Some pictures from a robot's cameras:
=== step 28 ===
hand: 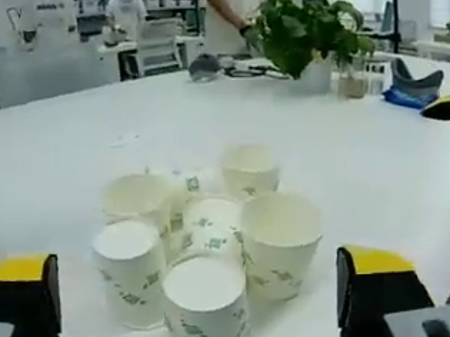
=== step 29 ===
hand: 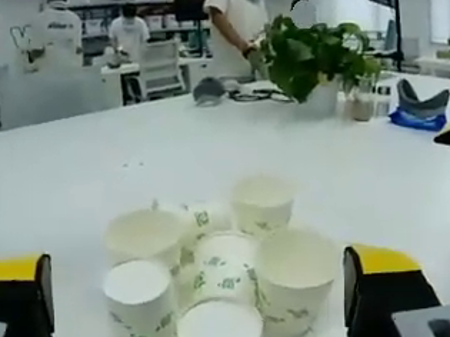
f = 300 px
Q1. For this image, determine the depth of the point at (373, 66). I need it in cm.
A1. 77.5

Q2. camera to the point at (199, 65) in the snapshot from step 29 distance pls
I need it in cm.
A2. 319.5

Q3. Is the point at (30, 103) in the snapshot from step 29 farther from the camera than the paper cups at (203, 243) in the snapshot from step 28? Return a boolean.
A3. true

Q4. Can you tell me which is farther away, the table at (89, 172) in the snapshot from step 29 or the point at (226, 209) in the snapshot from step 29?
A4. table at (89, 172) in the snapshot from step 29

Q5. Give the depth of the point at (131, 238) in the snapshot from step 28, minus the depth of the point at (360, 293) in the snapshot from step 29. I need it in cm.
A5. 14.5

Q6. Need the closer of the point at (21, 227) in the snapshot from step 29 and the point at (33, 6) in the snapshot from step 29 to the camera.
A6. point at (21, 227) in the snapshot from step 29

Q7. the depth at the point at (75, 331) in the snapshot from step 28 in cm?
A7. 22.0

